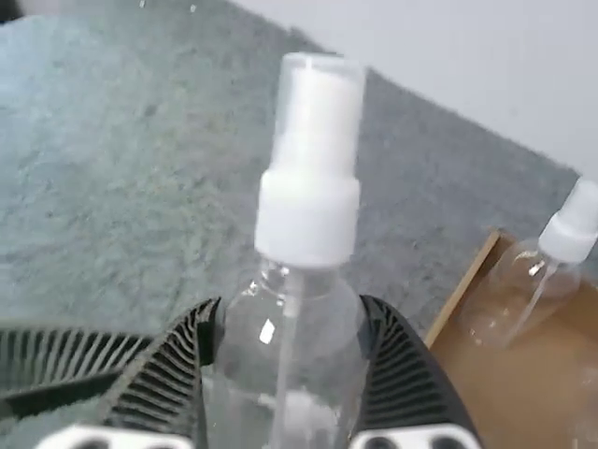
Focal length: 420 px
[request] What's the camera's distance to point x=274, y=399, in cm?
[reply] About 12 cm from the camera.
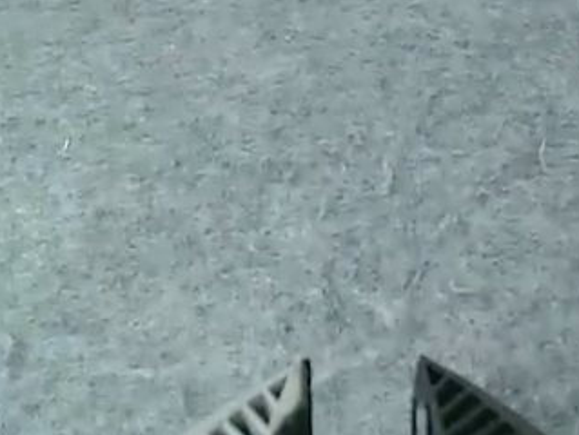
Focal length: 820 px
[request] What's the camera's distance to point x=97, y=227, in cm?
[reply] About 29 cm from the camera.
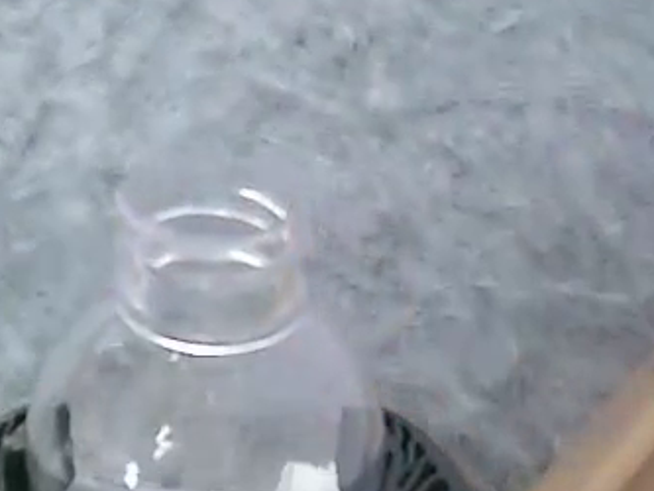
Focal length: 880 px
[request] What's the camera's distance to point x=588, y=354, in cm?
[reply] About 25 cm from the camera.
